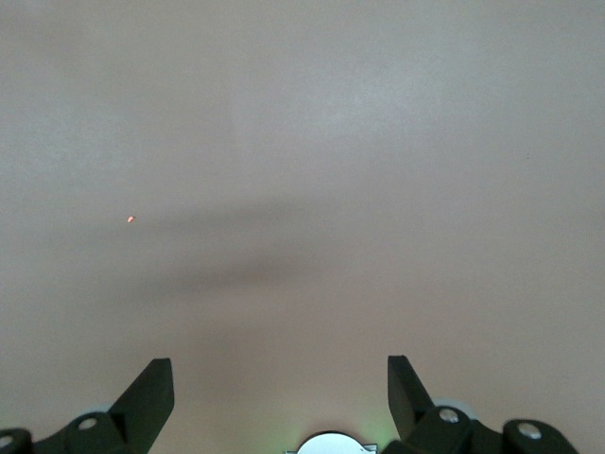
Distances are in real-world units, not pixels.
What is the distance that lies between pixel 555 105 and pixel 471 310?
366 mm

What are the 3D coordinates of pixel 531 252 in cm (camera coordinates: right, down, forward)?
(39.3, 4.1, 63.0)

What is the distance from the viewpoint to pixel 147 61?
1.884ft

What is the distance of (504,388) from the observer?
2.260ft

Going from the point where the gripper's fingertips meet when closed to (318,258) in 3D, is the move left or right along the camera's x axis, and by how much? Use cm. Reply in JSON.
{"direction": "right", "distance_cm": 3.4}

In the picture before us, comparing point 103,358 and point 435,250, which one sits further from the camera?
point 103,358

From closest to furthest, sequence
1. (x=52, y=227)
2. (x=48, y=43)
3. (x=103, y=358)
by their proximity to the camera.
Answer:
(x=48, y=43)
(x=52, y=227)
(x=103, y=358)

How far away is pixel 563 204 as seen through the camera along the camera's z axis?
610 mm

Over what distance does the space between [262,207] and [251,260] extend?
3.80 inches

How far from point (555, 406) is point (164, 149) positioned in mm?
861

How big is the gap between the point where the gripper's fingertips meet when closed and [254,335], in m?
0.536

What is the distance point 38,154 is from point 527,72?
0.806 metres

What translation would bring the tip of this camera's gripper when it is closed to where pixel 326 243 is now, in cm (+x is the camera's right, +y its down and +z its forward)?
(4.8, -3.4, 47.0)

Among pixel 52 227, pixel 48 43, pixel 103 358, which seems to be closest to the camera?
pixel 48 43

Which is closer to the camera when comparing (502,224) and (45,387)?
(502,224)

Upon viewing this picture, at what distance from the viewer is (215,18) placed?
558mm

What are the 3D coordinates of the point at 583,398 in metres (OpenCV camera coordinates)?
(0.530, 0.324, 0.690)

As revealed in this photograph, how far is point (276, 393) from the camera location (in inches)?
27.64

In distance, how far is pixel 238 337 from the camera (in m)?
0.677

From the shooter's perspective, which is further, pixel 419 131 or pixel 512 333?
pixel 512 333

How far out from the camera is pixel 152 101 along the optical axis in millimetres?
588

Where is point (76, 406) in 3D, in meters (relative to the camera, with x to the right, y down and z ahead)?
(-0.453, 0.352, 0.717)

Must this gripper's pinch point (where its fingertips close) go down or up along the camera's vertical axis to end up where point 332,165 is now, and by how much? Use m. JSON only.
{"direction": "up", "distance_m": 0.164}

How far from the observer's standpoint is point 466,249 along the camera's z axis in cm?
63.1

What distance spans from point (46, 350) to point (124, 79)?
52.5cm

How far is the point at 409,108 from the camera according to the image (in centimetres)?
58.2

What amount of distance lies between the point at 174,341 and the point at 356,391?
0.358 metres
